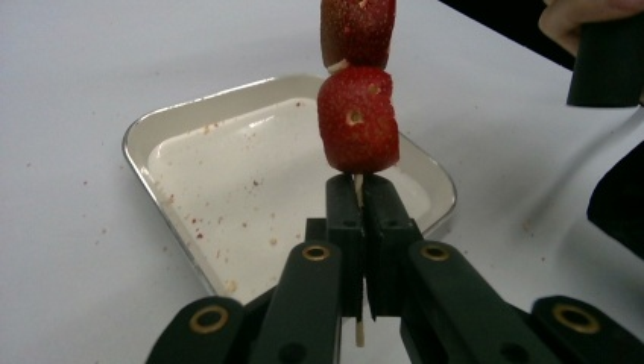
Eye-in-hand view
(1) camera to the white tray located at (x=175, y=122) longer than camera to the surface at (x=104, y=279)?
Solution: Yep.
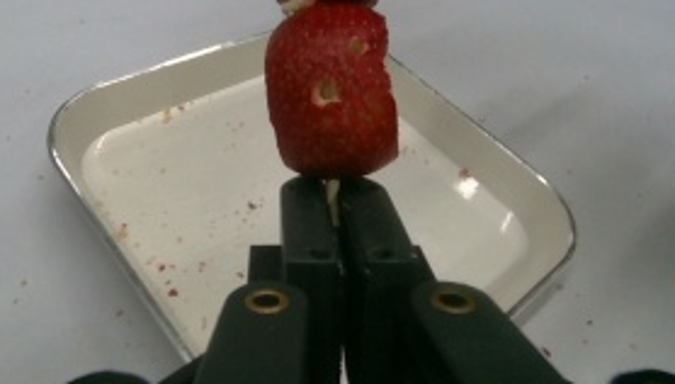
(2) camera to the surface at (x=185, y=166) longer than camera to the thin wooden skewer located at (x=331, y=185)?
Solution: Yep.
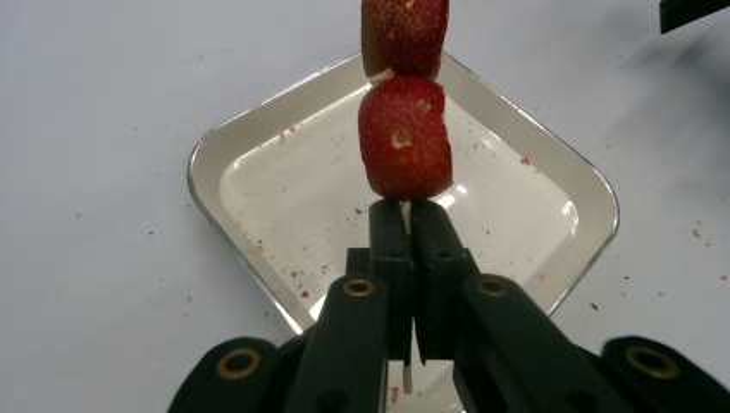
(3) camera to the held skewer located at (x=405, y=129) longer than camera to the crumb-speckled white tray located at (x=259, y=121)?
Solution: Nope.
